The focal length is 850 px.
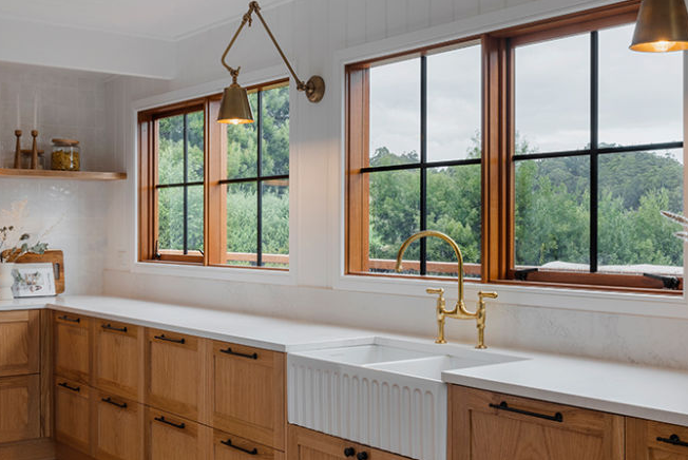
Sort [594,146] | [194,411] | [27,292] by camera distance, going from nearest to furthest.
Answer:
[594,146], [194,411], [27,292]

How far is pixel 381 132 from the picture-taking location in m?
3.85

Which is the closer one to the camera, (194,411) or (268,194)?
(194,411)

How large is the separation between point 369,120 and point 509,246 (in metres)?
1.03

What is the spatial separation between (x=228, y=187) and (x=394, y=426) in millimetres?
2506

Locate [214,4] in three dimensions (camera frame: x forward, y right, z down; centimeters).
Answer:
(441, -67, -117)

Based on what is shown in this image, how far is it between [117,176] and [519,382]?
3987mm

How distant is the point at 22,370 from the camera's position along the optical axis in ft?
16.4

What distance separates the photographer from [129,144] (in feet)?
18.8

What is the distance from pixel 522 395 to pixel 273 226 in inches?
95.1

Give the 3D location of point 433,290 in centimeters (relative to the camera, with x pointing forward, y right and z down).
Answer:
(321, 34, 23)

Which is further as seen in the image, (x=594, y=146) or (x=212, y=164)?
(x=212, y=164)

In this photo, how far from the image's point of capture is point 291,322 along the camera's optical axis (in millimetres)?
4022

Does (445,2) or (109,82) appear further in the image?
(109,82)

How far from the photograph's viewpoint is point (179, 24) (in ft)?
16.0

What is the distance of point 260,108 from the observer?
4595 millimetres

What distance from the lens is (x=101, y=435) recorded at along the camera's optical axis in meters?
4.57

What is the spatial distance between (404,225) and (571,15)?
1190 mm

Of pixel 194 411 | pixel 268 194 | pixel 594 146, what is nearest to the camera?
pixel 594 146

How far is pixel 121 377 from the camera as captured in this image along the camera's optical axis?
436 centimetres

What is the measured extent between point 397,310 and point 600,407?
1531mm

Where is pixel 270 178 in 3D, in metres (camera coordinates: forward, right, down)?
(4.52, -0.39, -0.27)

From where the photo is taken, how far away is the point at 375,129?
3.89 metres
